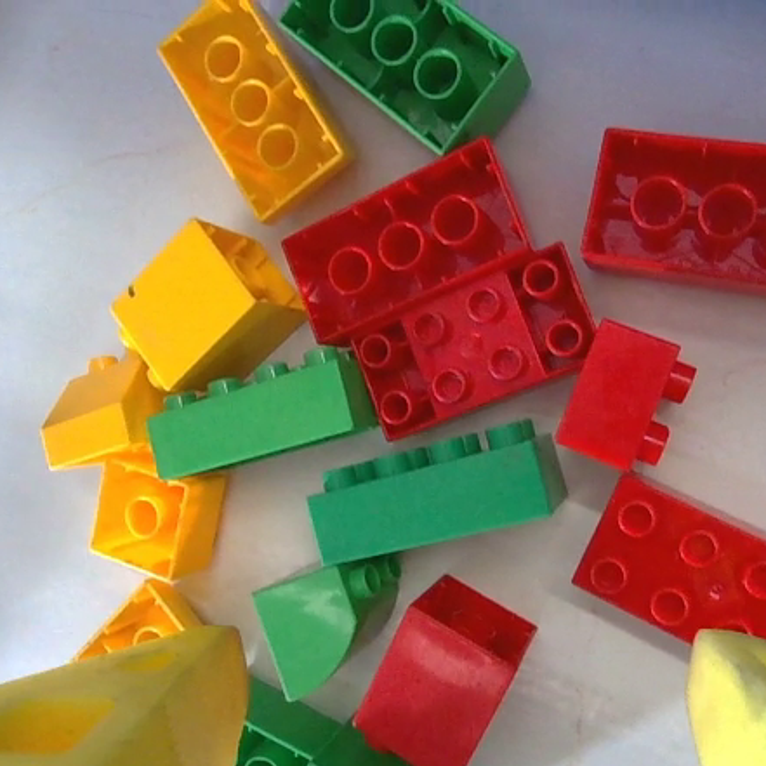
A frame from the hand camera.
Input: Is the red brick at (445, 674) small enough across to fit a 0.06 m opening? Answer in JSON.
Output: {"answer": true}
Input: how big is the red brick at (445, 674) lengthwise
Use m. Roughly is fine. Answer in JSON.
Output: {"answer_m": 0.05}
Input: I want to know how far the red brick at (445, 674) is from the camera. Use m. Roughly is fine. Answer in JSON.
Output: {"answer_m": 0.17}
